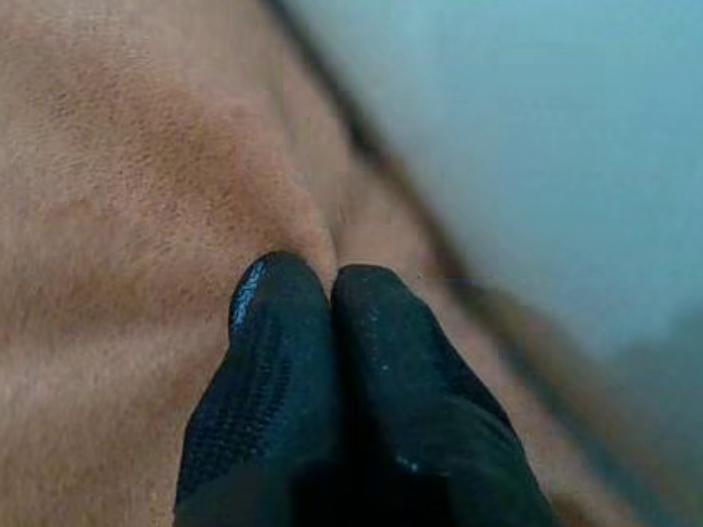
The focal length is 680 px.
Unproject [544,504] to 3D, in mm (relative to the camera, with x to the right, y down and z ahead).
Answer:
(17, 21, 62)

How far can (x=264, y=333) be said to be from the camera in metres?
0.075

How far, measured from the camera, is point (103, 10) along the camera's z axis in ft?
0.338

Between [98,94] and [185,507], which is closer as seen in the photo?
[185,507]

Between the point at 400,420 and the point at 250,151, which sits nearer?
the point at 400,420

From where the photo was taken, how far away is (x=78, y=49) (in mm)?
99

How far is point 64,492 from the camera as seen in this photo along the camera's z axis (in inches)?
3.19

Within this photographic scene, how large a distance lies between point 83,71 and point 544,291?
8.3 centimetres

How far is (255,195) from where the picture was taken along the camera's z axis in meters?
0.102

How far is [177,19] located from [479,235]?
6.6 centimetres

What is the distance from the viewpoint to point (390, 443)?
0.207 ft

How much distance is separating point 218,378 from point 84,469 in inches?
1.01

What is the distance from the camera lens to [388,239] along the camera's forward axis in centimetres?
12.7

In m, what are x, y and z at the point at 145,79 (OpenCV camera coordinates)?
(-0.031, -0.028, 0.101)

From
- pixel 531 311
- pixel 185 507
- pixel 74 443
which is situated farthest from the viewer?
pixel 531 311

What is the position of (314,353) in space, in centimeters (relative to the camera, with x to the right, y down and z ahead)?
(-0.4, 0.9, 7.2)

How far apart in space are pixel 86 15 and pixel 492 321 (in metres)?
0.086

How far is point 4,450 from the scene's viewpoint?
0.257 feet

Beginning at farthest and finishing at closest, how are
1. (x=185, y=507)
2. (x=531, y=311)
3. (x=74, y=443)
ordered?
1. (x=531, y=311)
2. (x=74, y=443)
3. (x=185, y=507)

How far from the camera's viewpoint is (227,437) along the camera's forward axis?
0.208ft

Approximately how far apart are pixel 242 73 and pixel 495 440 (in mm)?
73

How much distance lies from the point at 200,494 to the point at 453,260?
8.2 centimetres

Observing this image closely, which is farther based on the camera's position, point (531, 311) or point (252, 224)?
point (531, 311)
